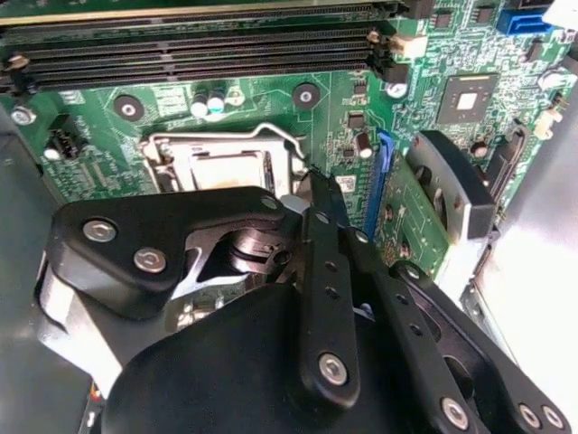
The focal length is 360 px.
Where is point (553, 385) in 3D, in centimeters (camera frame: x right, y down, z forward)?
(15.5, 10.0, 20.7)

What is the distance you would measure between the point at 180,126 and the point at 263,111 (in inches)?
1.51

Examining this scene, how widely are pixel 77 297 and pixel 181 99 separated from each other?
105mm

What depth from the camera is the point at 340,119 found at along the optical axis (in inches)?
6.50

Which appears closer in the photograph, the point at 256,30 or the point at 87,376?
the point at 256,30

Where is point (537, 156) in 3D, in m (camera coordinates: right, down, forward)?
(0.135, -0.031, 0.191)

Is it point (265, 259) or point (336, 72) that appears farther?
point (336, 72)

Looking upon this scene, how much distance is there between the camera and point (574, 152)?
0.597 feet

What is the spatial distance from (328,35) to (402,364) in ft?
0.373

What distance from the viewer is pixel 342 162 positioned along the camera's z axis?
18.2 centimetres

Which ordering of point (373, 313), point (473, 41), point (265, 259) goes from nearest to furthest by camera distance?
point (373, 313), point (265, 259), point (473, 41)

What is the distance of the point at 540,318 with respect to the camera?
8.33 inches

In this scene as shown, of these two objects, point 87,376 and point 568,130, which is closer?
point 568,130

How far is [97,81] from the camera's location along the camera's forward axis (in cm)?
13.8

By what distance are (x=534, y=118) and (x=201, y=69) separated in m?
0.156

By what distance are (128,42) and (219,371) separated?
12.2cm

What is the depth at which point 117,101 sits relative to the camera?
0.493ft

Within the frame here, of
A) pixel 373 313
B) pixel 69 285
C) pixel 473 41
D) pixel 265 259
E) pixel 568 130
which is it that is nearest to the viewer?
pixel 69 285

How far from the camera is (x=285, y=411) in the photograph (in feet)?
0.199

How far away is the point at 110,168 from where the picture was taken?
0.175 m

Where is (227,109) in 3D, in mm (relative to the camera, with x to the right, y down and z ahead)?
(-27, -46, 158)

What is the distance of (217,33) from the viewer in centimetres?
13.3
